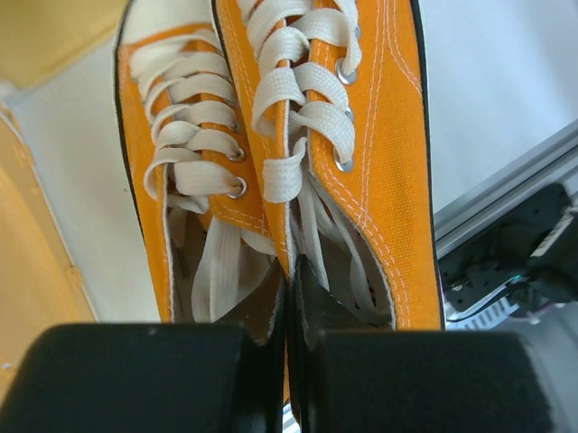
Query: How far does pixel column 361, row 58 lie from the point of view of this shot?
[A] 43 mm
[B] 92 mm
[C] 63 mm
[D] 135 mm
Result: D
Query: What's the depth to pixel column 274, row 322?
[A] 40 mm
[B] 80 mm
[C] 20 mm
[D] 163 mm
Result: B
Query: Tell me how much more distant pixel column 112, row 95 is than pixel column 391, row 115.
[A] 24 mm
[B] 103 mm
[C] 212 mm
[D] 50 mm
Result: C
Query: Could you work out the distance between pixel column 274, row 322 and pixel column 112, row 95?
[A] 552 mm
[B] 353 mm
Result: B
